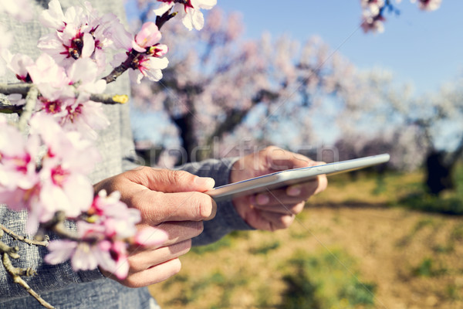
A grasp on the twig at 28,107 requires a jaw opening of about 0.6 cm.
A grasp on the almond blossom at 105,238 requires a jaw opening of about 4.8 cm.
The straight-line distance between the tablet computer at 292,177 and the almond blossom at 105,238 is 20.4 cm.
